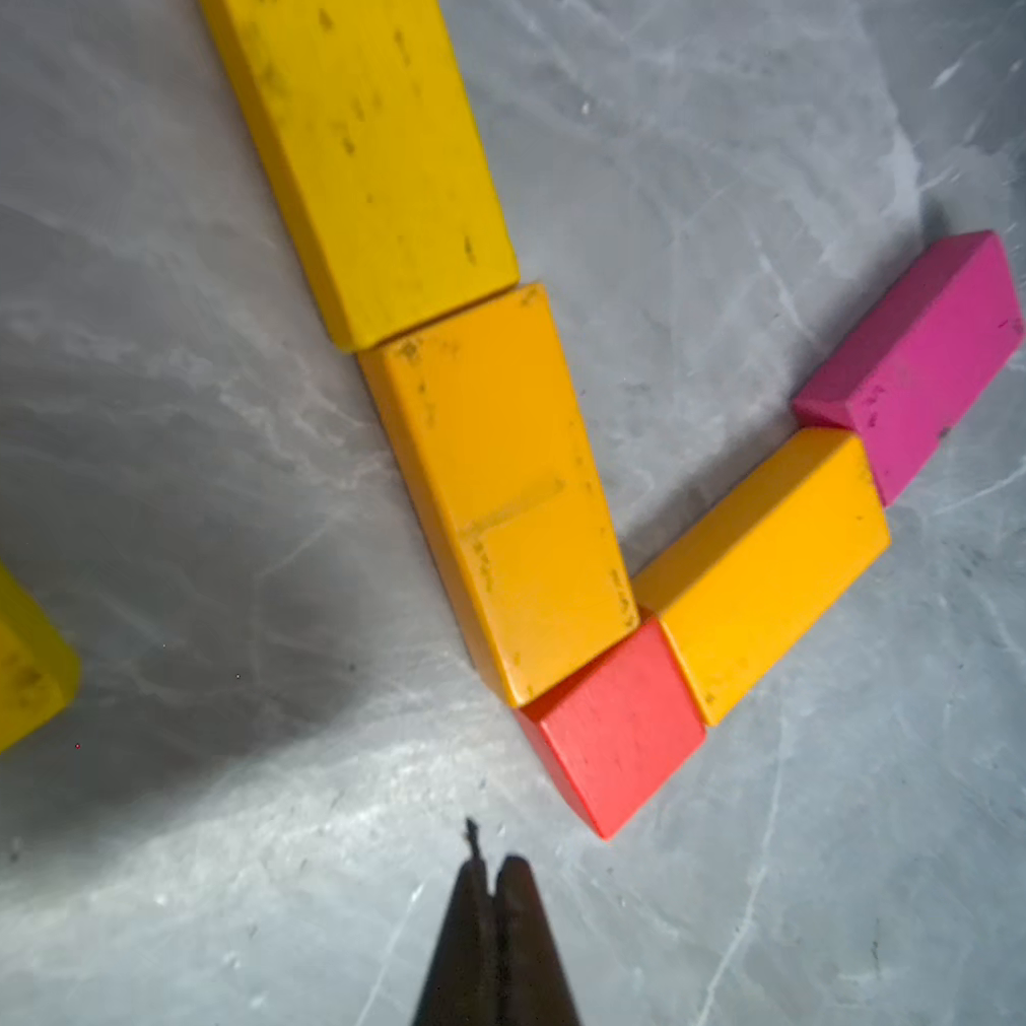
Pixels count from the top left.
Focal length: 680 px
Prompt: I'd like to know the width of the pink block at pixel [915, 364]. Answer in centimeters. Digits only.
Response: 3.4

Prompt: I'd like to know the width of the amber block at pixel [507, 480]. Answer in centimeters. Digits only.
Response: 3.1

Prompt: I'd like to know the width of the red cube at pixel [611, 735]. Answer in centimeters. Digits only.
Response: 3.1

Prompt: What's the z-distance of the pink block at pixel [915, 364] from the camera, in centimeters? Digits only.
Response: 15.3

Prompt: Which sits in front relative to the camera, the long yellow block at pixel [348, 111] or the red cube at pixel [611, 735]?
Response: long yellow block

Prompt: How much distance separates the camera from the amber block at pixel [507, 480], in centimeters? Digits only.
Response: 11.0

